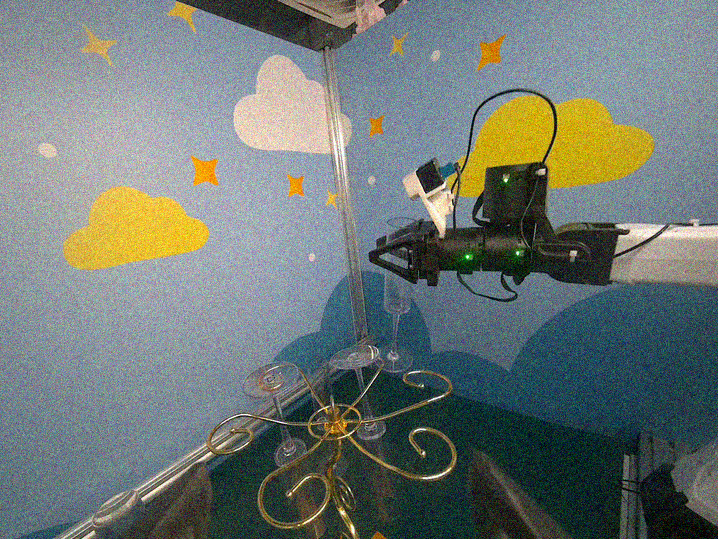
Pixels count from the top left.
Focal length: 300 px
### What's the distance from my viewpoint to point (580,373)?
71.6 cm

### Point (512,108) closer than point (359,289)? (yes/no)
yes

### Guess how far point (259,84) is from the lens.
75.5 cm

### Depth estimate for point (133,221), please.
54.6 cm

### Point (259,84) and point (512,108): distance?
57.5 cm

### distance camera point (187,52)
62.6 cm

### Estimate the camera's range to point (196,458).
60.1 cm

